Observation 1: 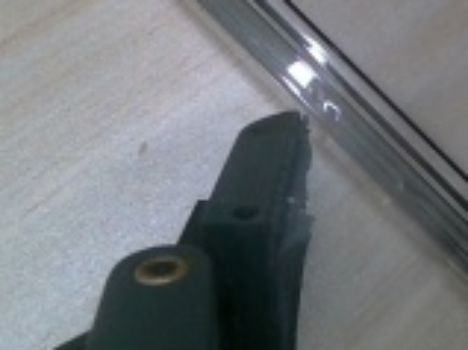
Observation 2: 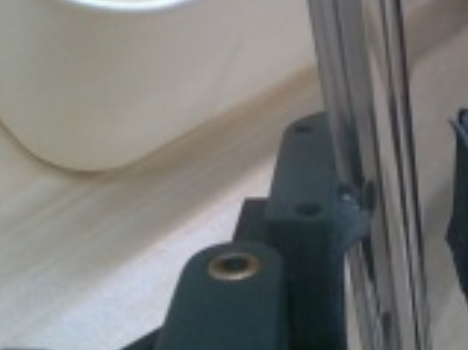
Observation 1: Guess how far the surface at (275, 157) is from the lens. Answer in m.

Somewhere near 0.08 metres.

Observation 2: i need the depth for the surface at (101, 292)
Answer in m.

About 0.19 metres.

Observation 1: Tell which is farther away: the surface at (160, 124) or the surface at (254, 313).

The surface at (160, 124) sits farther back.

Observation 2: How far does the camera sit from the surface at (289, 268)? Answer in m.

Maybe 0.08 metres.

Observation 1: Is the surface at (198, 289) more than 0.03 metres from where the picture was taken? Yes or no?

Yes

